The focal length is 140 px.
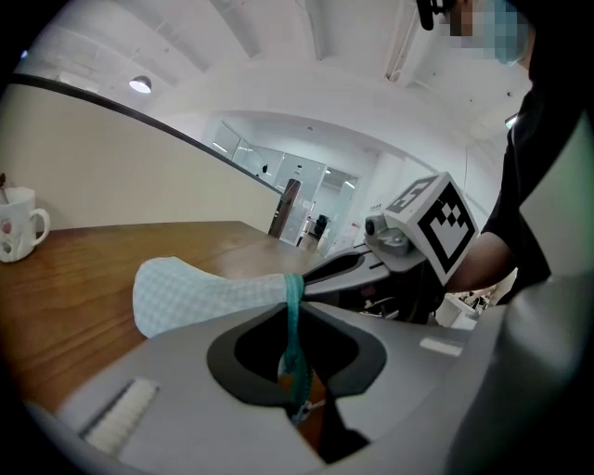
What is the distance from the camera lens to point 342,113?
1.514 meters

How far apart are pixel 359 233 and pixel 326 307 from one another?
2771mm

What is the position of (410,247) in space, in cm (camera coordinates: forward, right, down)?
(9.6, 9.7, 1.0)

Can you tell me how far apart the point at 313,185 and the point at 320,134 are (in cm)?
144.4

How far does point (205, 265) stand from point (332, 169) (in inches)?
155.27

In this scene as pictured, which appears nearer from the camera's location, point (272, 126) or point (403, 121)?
point (403, 121)

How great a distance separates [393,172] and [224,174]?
2.372 m

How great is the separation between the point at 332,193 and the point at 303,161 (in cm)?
123.3

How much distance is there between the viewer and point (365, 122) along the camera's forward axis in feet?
4.815

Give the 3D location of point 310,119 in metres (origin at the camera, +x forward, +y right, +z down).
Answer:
(1.633, 0.234, -1.634)

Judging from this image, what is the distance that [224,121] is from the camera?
265.4 cm

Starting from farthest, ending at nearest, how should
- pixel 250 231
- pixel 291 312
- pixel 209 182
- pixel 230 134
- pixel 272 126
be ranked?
pixel 272 126 → pixel 230 134 → pixel 250 231 → pixel 209 182 → pixel 291 312

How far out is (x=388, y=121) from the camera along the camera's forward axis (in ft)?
4.570

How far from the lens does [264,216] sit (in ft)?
3.465

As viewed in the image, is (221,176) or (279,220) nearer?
(221,176)

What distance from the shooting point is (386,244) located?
0.364ft

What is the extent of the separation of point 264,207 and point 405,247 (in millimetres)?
978

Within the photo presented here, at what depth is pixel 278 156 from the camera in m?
3.661

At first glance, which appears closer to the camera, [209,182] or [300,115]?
[209,182]

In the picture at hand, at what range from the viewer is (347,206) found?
11.809ft

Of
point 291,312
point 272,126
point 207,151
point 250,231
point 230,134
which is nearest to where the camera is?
point 291,312

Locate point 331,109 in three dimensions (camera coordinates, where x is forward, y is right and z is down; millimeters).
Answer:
(1536, 533, -1775)

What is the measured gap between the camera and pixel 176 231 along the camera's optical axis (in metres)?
0.334
